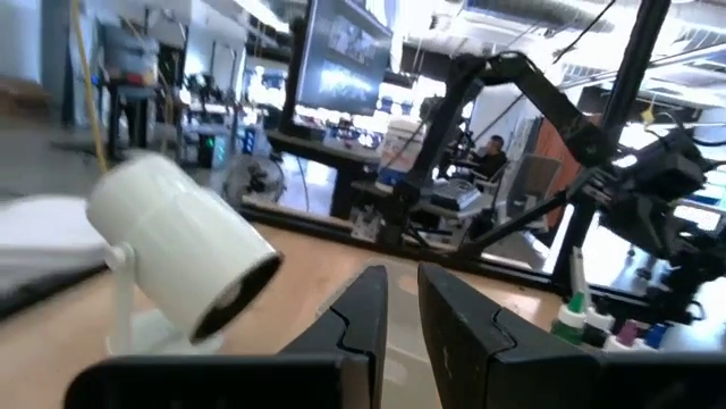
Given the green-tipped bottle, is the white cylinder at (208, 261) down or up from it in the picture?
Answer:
Up
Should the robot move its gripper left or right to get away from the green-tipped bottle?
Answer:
Left
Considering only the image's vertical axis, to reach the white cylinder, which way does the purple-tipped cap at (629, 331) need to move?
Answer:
Up
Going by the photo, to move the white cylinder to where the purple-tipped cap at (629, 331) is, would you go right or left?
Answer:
Right
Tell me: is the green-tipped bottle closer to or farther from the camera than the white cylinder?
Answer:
Farther
